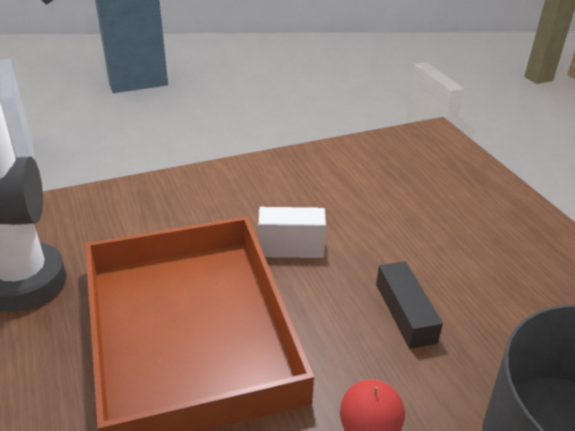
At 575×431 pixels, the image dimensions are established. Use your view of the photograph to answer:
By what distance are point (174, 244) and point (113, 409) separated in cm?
25.0

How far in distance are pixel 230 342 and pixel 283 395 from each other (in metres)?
0.114

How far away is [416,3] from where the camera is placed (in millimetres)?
3938

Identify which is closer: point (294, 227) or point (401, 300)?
point (401, 300)

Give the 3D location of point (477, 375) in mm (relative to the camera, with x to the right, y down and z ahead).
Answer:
(216, 182, 696)

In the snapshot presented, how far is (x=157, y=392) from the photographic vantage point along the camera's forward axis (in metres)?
0.666

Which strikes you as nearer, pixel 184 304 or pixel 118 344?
pixel 118 344

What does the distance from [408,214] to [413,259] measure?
10.5 cm

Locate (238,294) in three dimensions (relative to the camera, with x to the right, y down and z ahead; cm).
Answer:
(-6.3, 10.2, 78.8)

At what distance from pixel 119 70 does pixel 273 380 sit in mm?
2809

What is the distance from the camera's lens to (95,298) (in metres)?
0.737

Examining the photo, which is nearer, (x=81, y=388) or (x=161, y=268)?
(x=81, y=388)

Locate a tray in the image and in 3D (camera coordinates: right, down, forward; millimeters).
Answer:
[190, 331], at (-116, 140, 737)

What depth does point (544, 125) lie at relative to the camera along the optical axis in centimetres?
305.9

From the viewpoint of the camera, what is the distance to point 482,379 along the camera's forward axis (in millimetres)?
692

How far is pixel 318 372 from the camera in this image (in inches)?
27.40

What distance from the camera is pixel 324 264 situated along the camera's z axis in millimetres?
843

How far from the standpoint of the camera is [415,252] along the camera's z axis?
86.7 centimetres
